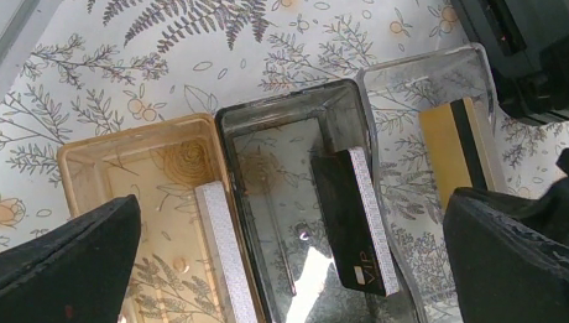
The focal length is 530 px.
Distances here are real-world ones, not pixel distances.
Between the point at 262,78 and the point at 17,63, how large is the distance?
0.499 ft

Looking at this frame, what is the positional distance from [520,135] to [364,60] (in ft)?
0.411

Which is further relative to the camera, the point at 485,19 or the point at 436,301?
the point at 436,301

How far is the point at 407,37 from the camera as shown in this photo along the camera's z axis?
1.199 feet

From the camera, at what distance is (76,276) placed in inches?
4.23

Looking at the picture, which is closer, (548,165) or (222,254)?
(222,254)

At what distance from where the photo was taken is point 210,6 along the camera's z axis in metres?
0.348

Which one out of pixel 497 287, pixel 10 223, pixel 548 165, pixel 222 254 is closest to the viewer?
pixel 497 287

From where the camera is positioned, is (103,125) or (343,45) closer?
(103,125)

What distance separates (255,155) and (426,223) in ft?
0.408

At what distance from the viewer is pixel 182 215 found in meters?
0.340

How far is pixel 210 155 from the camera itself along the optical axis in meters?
0.342

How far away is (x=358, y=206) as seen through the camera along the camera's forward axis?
30.5 centimetres

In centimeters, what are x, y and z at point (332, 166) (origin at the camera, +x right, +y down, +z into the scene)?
(2.9, 0.3, 32.6)

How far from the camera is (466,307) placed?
13.2 centimetres

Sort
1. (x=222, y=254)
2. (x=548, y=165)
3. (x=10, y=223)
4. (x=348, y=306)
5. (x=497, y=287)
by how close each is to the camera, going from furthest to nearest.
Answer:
(x=548, y=165) → (x=348, y=306) → (x=10, y=223) → (x=222, y=254) → (x=497, y=287)

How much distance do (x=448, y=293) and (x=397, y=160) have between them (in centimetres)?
9.7

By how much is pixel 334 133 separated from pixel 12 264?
0.265 meters

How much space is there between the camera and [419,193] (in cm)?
36.0

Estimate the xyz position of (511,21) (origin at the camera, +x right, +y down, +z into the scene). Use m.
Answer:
(0.135, -0.083, 0.307)

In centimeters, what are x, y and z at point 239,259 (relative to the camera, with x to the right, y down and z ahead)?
(-2.4, 5.2, 28.7)

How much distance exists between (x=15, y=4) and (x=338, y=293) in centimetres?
27.9

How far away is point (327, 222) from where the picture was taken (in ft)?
1.149
